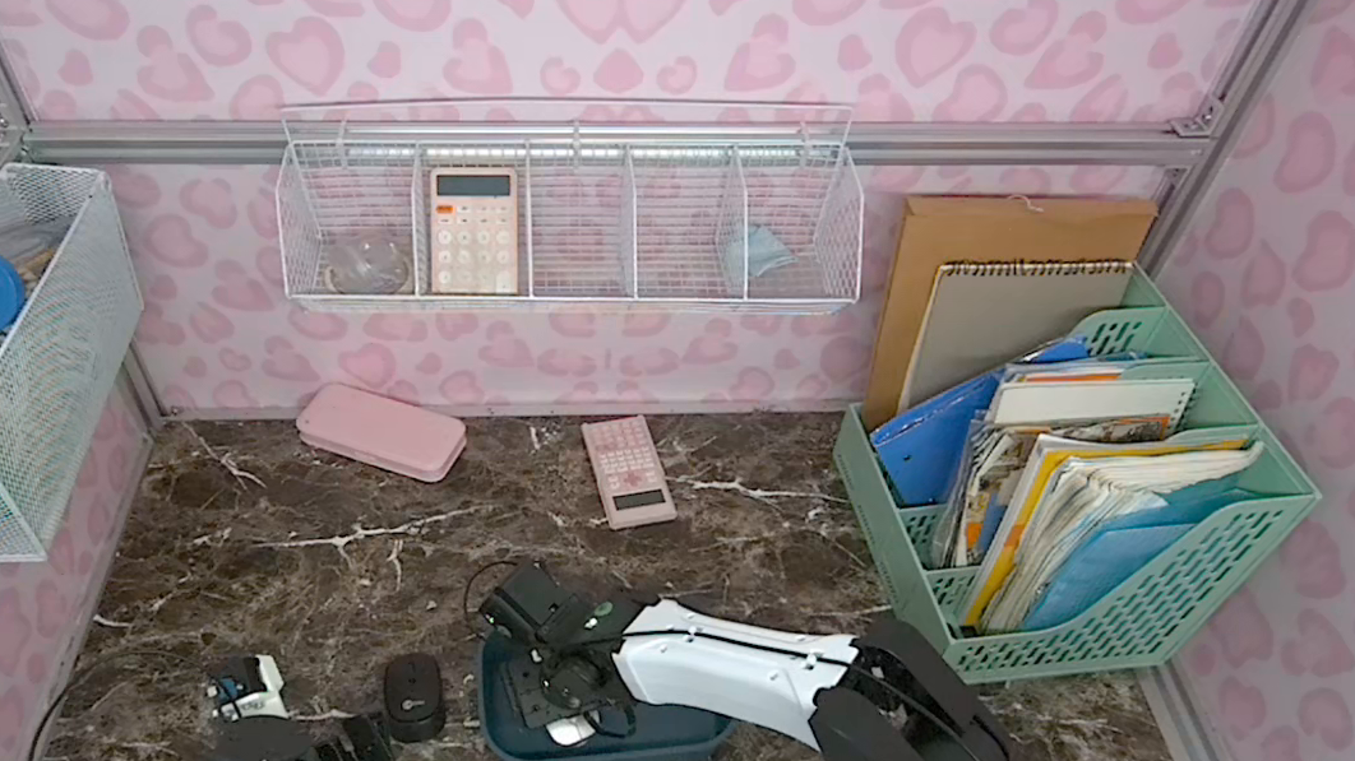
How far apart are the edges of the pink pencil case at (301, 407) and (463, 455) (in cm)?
22.1
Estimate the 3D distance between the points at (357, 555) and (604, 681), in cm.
47.3
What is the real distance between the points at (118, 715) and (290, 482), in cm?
33.2
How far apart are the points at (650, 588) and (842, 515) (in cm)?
25.4
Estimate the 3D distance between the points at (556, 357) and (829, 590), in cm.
44.2
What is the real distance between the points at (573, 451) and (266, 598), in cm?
40.5
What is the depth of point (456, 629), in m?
1.029
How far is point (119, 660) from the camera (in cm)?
100.8
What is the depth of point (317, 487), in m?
1.163
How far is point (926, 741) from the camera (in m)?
0.571
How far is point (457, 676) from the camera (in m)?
0.992
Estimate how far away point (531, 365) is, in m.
1.218
